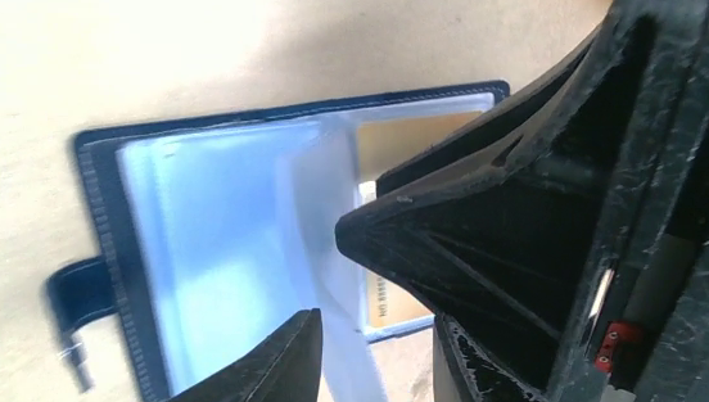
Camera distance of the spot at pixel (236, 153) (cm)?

~19 centimetres

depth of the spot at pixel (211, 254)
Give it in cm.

~20 centimetres

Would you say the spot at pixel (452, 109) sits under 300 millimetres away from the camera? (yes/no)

yes

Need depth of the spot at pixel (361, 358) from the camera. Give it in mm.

~239 millimetres

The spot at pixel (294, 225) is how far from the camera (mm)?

~205 millimetres

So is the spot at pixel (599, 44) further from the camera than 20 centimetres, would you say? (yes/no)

no

